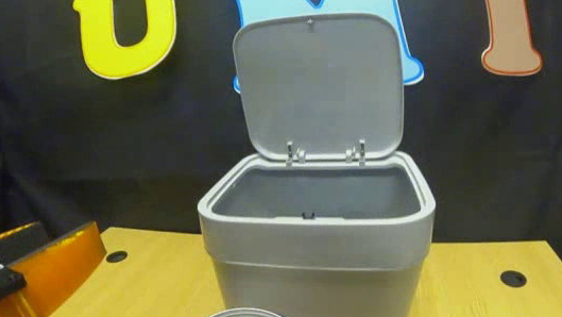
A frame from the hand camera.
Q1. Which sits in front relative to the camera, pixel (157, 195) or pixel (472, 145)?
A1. Pixel (472, 145).

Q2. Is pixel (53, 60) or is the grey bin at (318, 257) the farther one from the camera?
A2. Pixel (53, 60).

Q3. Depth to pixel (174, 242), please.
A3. 73 cm.

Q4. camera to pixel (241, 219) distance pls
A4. 25 cm.

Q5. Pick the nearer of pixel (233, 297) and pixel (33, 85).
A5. Pixel (233, 297).

